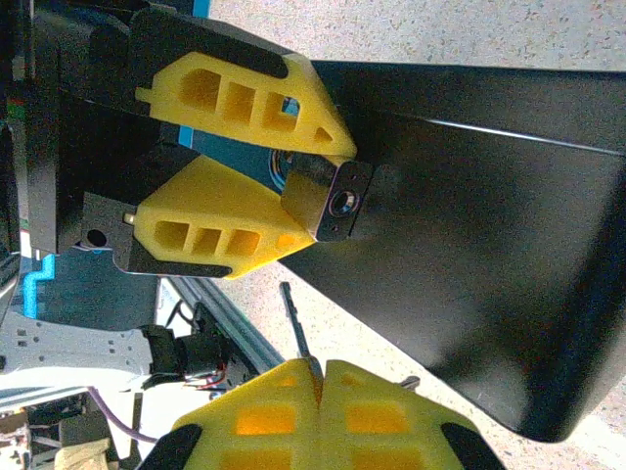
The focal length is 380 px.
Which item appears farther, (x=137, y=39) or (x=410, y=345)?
(x=410, y=345)

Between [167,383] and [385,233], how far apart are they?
50.7cm

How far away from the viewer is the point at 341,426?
0.204ft

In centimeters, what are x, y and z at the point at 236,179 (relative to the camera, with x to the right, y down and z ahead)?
(-3.1, -2.4, 15.3)

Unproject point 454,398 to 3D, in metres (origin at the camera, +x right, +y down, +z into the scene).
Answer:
(0.110, 0.125, 0.300)

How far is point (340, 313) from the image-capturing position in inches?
15.67

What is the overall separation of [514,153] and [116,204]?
109 millimetres

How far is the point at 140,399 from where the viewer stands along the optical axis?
99.4 cm

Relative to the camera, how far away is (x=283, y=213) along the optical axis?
141mm

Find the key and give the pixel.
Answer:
[297,328]

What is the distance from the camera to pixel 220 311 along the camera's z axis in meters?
0.613

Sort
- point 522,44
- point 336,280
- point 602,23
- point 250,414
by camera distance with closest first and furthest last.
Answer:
point 250,414 < point 336,280 < point 602,23 < point 522,44

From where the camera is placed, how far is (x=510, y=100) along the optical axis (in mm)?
88

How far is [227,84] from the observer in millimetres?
102

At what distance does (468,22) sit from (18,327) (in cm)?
46.6

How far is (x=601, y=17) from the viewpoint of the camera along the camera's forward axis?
0.724 feet

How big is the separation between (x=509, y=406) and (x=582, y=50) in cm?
23.4

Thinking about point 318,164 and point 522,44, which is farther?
point 522,44

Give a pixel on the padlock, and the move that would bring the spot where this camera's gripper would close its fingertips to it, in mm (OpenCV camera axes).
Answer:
(332, 201), offset (4, -47, 33)
